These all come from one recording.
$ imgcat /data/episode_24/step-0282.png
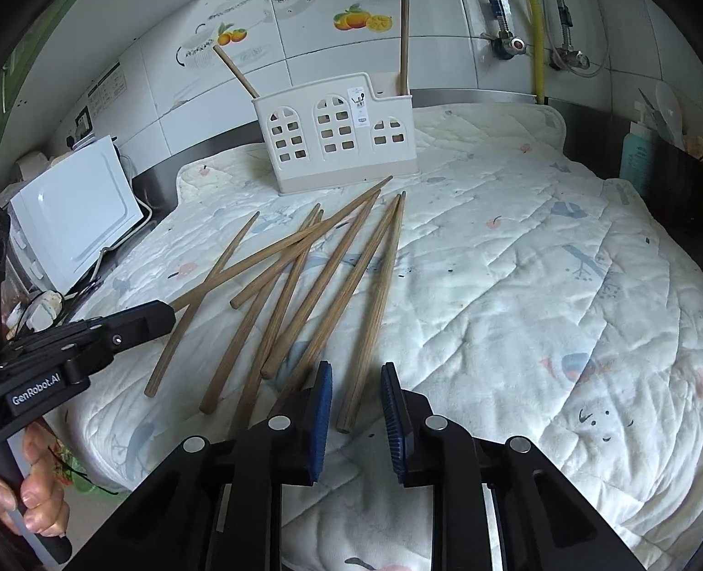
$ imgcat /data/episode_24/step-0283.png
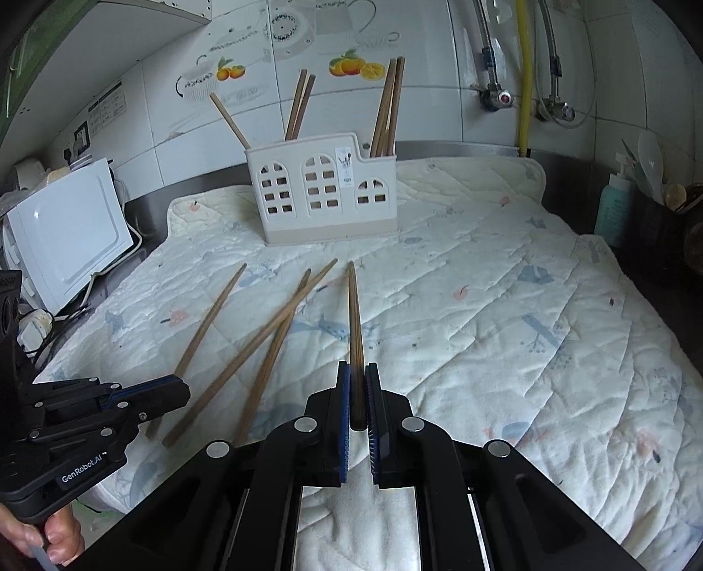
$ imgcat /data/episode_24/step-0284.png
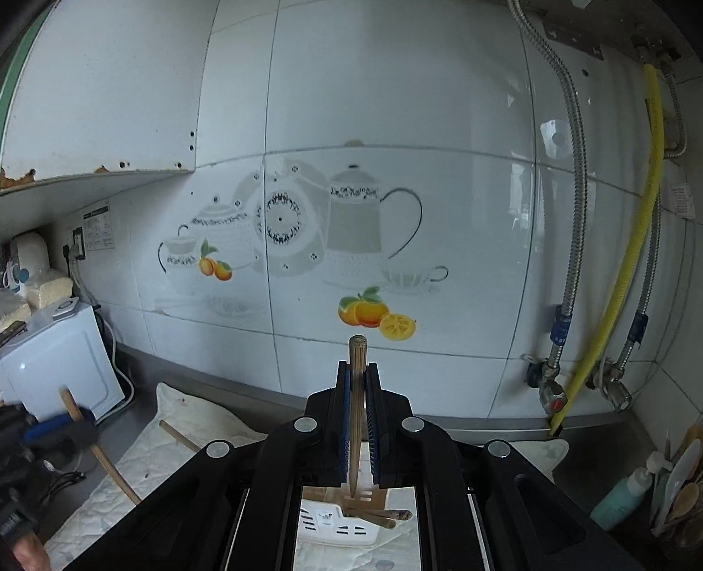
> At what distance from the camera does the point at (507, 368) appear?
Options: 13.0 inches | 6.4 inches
13.0 inches
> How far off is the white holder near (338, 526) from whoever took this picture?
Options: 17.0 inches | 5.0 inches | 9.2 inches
9.2 inches
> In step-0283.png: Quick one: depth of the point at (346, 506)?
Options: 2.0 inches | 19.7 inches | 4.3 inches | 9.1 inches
4.3 inches
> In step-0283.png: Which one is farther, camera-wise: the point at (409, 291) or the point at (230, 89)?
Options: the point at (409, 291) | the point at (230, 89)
the point at (230, 89)
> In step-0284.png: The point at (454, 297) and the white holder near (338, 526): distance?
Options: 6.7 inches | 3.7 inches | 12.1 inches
12.1 inches
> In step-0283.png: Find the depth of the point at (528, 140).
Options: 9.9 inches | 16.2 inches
16.2 inches
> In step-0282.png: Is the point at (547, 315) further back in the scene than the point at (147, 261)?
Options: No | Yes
No
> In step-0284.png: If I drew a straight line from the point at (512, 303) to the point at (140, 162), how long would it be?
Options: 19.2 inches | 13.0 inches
19.2 inches
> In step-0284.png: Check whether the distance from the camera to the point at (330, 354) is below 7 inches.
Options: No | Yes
No
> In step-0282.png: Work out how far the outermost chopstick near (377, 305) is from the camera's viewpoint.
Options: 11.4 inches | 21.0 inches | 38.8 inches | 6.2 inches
6.2 inches
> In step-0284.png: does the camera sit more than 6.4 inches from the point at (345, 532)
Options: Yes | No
Yes
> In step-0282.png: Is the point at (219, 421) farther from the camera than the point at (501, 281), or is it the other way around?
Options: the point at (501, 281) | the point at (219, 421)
the point at (501, 281)
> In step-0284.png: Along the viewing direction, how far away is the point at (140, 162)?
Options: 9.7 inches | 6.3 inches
9.7 inches
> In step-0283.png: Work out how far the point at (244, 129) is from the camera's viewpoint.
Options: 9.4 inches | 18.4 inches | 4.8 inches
18.4 inches
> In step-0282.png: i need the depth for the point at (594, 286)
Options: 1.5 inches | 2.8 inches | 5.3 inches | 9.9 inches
5.3 inches
